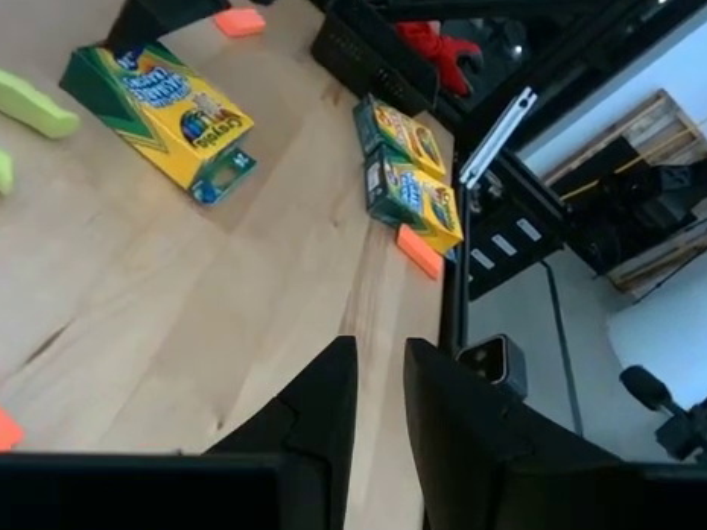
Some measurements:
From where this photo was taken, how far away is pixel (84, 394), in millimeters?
207 mm
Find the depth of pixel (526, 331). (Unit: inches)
100 in
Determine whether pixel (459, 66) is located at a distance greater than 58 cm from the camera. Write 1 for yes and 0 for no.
1
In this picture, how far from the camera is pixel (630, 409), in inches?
113 in
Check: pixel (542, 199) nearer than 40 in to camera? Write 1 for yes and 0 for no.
1
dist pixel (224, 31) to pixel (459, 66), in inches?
16 in
